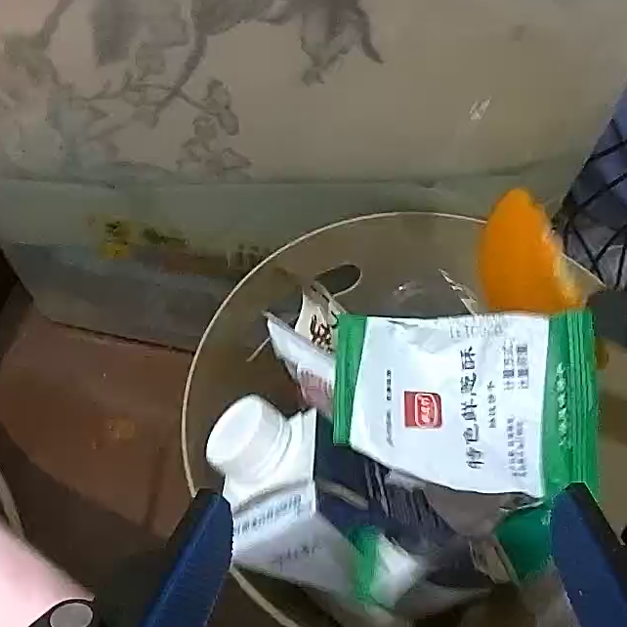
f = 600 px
In the displayed image, does the round beige trash bin at (412, 264) lie down or up relative to the green-and-white snack packet at (488, 404)? Answer: Up
At a 5.3 in opening, is the green-and-white snack packet at (488, 404) too wide for the gripper fingers? Answer: No
How does the round beige trash bin at (412, 264) compare with the green-and-white snack packet at (488, 404) in distance from the camera? Answer farther or closer. Answer: Farther
Considering only horizontal position, should the round beige trash bin at (412, 264) be moved right or left to be centred in the frame? Answer: Left
